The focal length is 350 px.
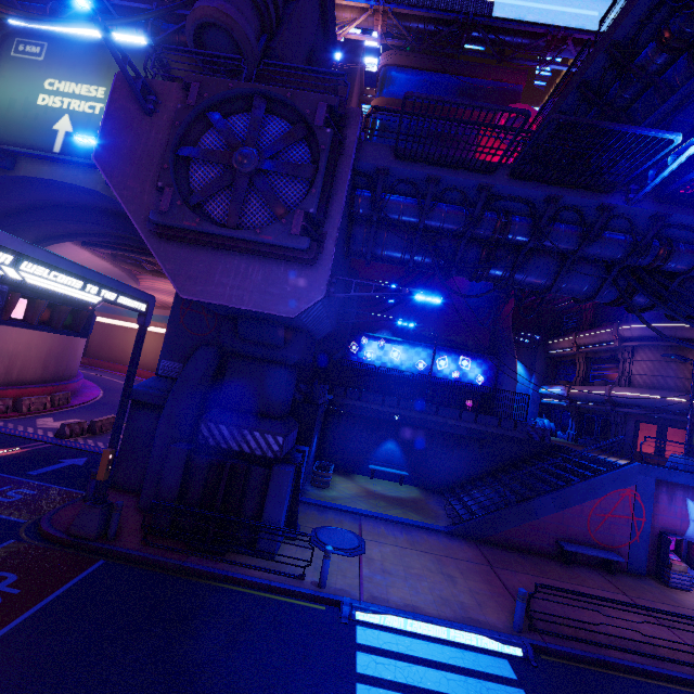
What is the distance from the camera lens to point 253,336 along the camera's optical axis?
11.8m

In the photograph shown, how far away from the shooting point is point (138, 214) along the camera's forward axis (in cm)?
965

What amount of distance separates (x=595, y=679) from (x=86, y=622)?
11.9 meters

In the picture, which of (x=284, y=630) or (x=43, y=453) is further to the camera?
(x=43, y=453)

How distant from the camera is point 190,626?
771 centimetres

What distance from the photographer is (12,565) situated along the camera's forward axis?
27.9ft

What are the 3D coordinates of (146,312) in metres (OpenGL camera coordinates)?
(-6.19, 1.06, -10.74)

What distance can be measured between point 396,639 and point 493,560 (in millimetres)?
6929

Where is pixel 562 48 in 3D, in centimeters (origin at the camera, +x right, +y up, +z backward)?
(1993, 2766, -3212)

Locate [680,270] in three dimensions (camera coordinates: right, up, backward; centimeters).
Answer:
(1056, 242, -1098)

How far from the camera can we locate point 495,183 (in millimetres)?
9930

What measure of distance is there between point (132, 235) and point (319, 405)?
42.1 feet

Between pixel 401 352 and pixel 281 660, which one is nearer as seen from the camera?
pixel 281 660

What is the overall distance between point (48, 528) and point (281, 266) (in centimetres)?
1010

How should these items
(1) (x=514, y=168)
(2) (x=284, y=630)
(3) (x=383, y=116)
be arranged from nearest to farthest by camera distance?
(2) (x=284, y=630), (1) (x=514, y=168), (3) (x=383, y=116)

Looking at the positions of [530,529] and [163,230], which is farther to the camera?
[530,529]

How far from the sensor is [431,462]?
21.9 metres

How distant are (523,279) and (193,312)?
1286 cm

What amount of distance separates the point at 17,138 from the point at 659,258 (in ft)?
81.6

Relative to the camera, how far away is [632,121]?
1291 centimetres

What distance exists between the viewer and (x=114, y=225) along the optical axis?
17.7m

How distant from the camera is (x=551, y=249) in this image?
11273 millimetres

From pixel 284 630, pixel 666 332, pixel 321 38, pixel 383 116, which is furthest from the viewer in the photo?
pixel 383 116
